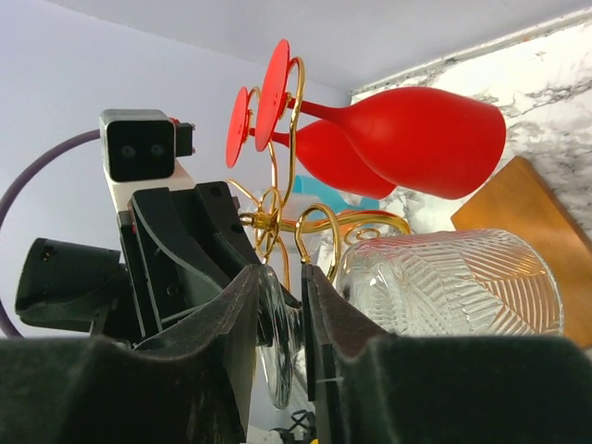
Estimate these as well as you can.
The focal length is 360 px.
> Which is closer to the camera if you compare point (241,332) and point (141,171)? Tell me briefly.
Looks like point (241,332).
> Distance from point (538,71) to point (83,274)? Answer in a sentence.
That's roughly 0.536 m.
> Which of these two is further from the camera: point (17,244), point (83,274)? Tell me briefly.
Point (17,244), I'd say.
